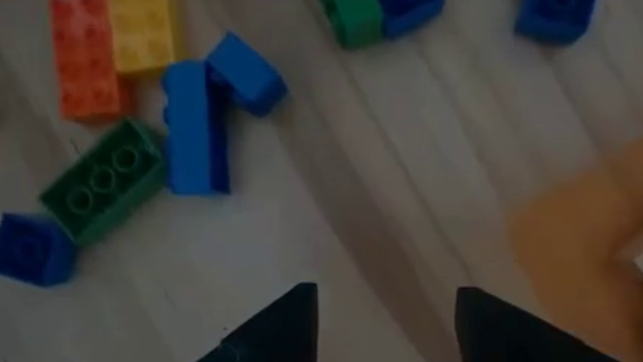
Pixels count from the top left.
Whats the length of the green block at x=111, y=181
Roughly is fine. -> Approx. 7 centimeters.
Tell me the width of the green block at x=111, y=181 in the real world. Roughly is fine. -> Approx. 4 centimeters.
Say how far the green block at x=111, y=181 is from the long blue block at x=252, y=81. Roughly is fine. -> Approx. 9 centimeters.
